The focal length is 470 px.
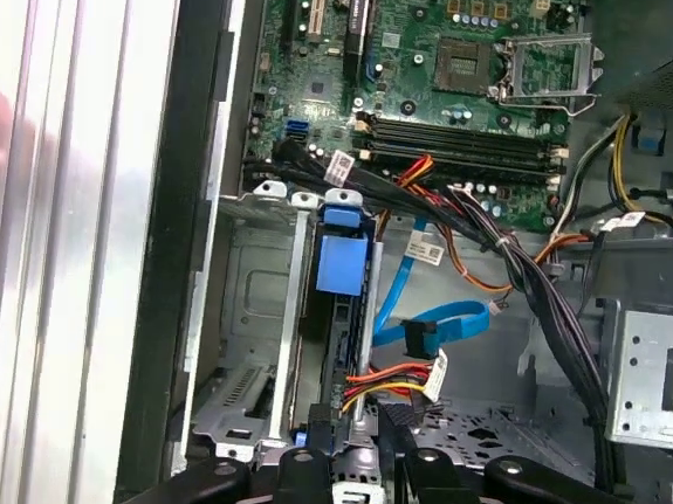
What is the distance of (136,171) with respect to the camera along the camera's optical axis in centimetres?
37.6

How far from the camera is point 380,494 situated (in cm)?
20.5

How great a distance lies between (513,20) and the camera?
364mm

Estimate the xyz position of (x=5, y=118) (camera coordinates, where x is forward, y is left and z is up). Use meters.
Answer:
(0.373, 0.274, 0.110)

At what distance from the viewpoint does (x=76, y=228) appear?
1.232 feet

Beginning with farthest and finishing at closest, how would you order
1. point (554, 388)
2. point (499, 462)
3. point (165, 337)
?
1. point (554, 388)
2. point (165, 337)
3. point (499, 462)

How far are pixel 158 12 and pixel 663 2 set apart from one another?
361 millimetres

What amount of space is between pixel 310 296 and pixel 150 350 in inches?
2.96

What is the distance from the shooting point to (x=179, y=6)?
0.655 feet

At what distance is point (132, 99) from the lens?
376 millimetres

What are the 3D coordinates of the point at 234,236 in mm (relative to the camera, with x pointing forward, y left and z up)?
(372, 82, 12)

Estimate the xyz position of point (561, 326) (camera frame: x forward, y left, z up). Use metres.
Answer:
(0.262, -0.126, -0.042)

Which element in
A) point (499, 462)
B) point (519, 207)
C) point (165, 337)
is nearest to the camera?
point (499, 462)

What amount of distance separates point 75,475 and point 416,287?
320 mm

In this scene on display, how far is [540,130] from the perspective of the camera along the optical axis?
364mm

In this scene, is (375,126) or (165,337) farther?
(375,126)

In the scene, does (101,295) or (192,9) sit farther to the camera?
(101,295)

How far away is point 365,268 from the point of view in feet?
0.745

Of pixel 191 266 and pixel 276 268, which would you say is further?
pixel 276 268

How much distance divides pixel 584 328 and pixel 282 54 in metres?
0.321

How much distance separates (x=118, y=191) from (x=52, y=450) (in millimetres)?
220

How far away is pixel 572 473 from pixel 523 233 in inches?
6.83

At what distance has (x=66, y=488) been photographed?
0.373m
